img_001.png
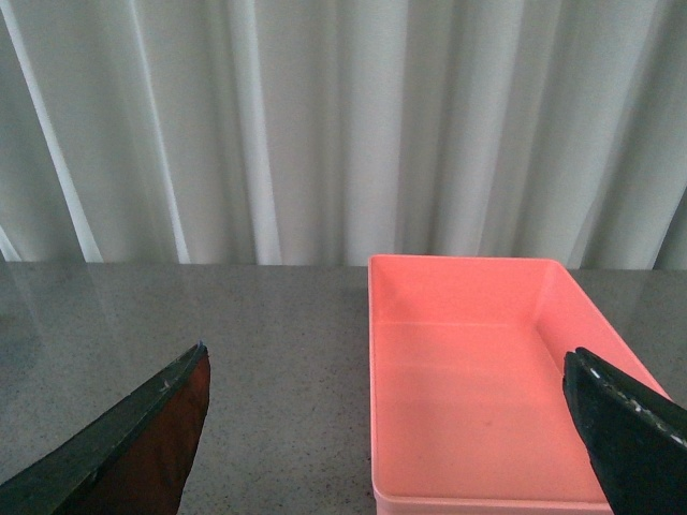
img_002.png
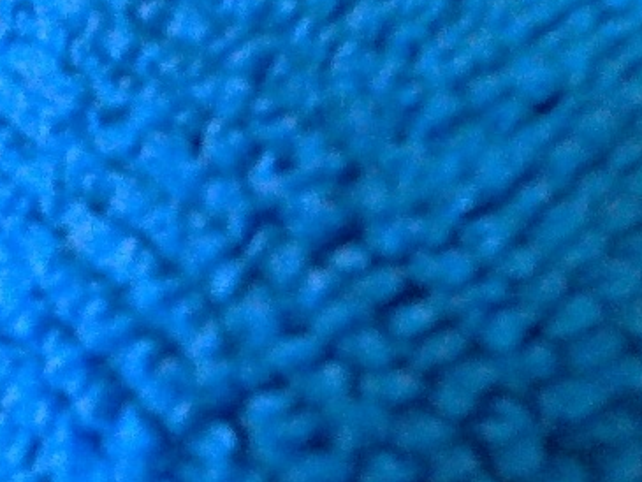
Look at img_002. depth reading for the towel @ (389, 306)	39 mm
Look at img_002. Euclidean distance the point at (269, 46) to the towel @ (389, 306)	19 mm
